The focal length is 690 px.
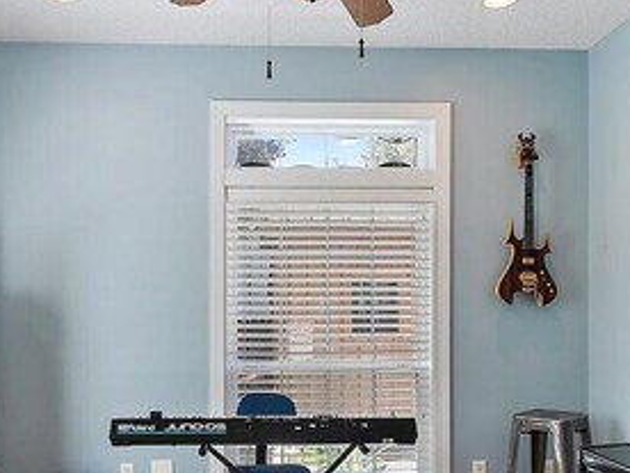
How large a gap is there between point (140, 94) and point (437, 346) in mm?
2120

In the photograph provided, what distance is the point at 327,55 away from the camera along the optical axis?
395 centimetres

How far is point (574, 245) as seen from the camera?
3965 millimetres

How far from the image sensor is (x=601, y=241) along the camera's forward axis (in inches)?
151

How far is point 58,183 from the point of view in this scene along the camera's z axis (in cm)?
376

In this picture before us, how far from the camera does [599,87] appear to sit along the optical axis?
13.1 feet

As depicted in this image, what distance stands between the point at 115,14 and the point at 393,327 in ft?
7.03

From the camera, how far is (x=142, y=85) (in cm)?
386

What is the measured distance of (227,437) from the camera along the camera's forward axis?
9.37 ft

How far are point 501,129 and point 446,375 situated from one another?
1.40 m

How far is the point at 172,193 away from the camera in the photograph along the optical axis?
381 centimetres

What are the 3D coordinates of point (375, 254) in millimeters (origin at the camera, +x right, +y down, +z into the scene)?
(325, 114, 3849)

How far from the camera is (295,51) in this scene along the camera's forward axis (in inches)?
155

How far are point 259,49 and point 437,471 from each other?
2513 millimetres

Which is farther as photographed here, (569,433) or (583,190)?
(583,190)

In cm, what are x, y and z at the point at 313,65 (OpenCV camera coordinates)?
(-2, -91, 393)

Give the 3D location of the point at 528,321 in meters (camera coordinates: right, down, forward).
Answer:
(1.18, 0.48, 3.90)

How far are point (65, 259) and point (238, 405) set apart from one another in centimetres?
123

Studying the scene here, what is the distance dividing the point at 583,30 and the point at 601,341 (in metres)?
1.63
